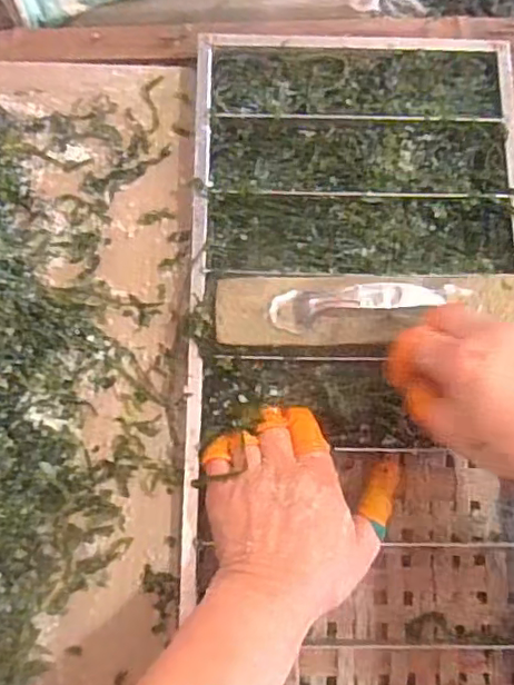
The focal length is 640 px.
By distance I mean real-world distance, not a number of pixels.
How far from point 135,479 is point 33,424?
78 mm

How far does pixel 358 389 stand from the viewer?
43.5 centimetres

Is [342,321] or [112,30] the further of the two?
[112,30]

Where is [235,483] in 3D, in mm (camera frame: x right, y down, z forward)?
(-14, 88, 393)

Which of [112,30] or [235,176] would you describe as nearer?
[235,176]

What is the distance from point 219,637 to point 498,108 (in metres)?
0.428

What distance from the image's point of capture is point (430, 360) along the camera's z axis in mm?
376

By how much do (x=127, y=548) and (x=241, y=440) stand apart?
10.8cm

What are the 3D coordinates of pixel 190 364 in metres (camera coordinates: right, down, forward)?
(-0.046, 0.016, 0.441)

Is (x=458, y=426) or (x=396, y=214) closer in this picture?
(x=458, y=426)

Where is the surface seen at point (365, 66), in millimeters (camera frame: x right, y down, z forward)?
(85, -217, 512)

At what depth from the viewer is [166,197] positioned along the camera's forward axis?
1.604 feet

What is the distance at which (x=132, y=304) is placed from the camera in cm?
46.4

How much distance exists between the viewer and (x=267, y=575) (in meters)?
0.353

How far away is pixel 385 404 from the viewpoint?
1.425 ft

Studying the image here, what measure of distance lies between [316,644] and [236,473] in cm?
13.1

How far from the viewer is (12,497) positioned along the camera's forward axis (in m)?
0.406

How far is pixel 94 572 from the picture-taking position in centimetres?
41.2

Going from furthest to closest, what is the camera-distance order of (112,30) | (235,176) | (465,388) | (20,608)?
(112,30) → (235,176) → (20,608) → (465,388)

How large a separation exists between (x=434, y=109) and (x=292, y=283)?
0.187 m

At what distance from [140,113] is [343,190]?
0.561 ft

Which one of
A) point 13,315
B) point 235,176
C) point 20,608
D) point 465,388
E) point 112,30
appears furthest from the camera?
point 112,30

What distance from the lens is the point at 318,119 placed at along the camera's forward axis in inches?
19.68
